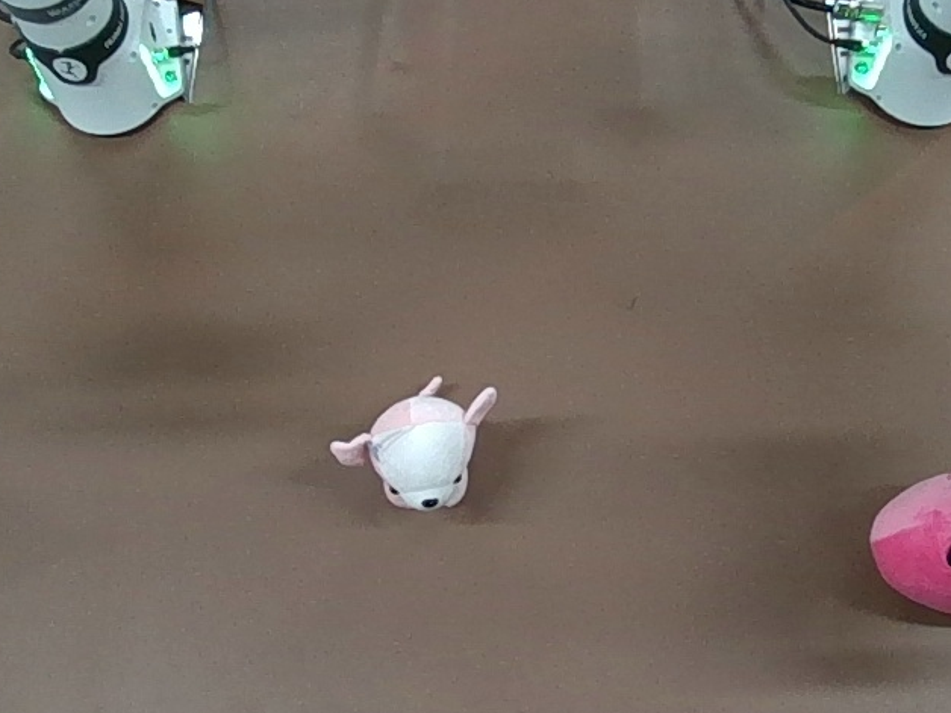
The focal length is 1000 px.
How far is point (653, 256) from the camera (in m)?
1.22
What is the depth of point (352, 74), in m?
1.32
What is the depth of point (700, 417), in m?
1.14
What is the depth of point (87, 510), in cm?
112.2
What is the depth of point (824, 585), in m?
1.07
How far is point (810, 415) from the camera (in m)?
1.14
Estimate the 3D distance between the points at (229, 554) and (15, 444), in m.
0.29
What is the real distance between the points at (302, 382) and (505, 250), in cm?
29.5
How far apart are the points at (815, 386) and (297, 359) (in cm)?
60.5
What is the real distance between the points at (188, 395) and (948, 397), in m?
0.88
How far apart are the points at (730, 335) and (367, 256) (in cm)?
45.0
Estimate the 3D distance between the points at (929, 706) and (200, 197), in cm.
102.7
